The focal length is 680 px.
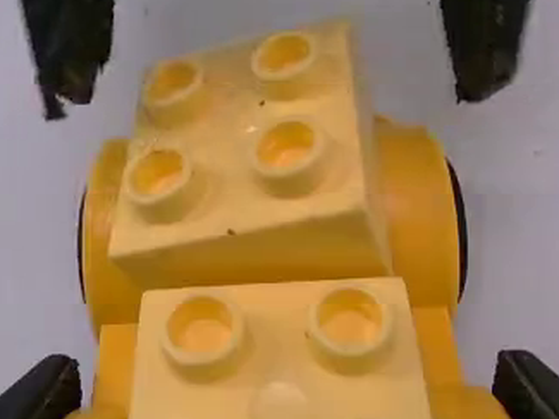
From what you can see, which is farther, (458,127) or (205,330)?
(458,127)

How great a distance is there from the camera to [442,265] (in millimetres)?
103

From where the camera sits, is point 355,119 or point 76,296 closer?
point 355,119

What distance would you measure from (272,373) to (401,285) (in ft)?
0.062

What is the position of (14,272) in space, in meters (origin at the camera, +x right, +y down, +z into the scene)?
(-0.051, 0.012, 0.134)

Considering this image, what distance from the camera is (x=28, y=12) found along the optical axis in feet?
0.268

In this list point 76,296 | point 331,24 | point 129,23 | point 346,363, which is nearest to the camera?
point 346,363

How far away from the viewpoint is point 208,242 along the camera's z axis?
0.270ft

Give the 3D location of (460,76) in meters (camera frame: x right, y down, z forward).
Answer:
(0.026, -0.019, 0.096)

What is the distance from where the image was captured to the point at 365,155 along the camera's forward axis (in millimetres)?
88

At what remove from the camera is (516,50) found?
0.087 meters

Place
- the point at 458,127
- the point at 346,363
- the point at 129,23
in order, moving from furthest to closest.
1. the point at 129,23
2. the point at 458,127
3. the point at 346,363

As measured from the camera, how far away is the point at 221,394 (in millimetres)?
75

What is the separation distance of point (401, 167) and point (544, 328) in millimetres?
44

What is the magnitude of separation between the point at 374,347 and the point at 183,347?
2.2 centimetres

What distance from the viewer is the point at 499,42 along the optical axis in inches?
3.38

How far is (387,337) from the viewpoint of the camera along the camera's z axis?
0.250 ft

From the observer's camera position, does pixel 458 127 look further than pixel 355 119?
Yes

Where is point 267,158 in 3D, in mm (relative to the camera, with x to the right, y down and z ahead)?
(-1, -6, 85)

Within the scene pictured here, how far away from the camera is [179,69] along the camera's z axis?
9.6cm

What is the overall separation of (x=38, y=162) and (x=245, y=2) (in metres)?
0.074

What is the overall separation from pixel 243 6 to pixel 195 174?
0.373 ft

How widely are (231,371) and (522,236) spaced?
8.1 cm
